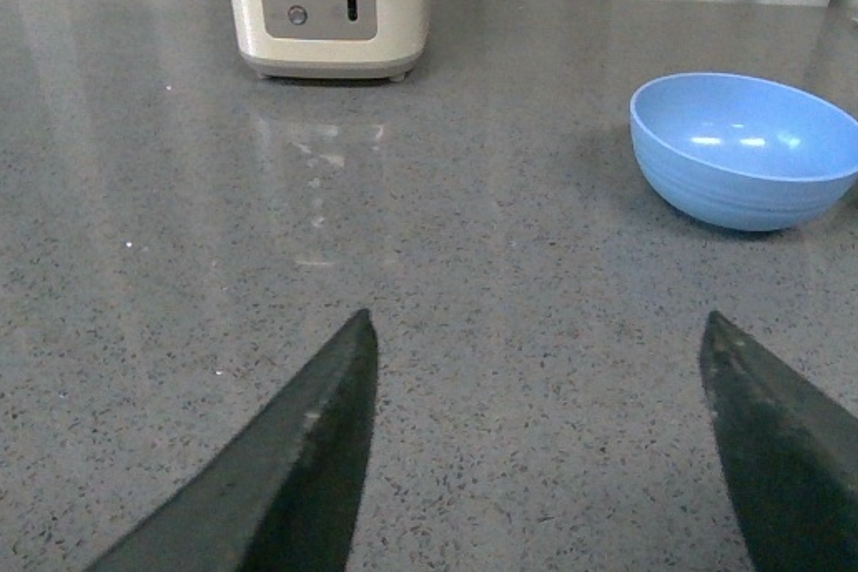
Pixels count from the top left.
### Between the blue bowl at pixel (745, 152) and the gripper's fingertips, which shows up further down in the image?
the gripper's fingertips

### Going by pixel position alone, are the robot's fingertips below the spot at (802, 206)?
yes

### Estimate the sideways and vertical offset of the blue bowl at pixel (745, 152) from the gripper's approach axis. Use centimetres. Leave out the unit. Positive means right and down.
(16.8, 11.9)

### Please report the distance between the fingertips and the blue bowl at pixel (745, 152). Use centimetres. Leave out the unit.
36.6

